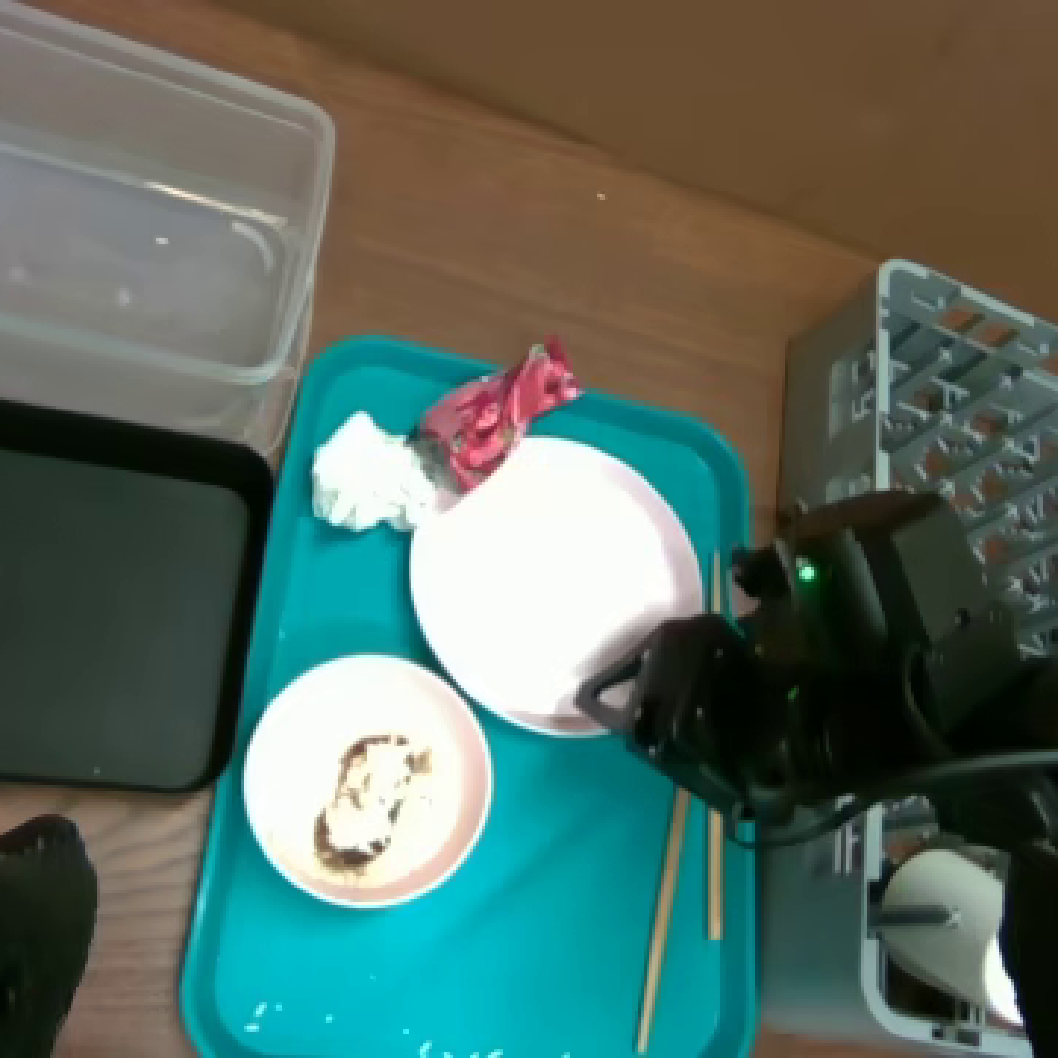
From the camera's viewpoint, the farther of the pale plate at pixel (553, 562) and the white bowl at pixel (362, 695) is the pale plate.
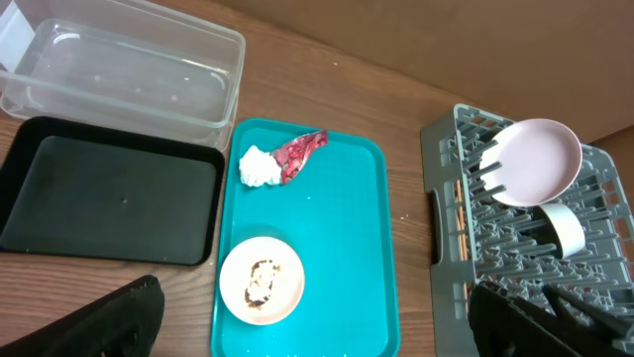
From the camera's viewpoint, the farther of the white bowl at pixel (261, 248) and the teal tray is the teal tray.
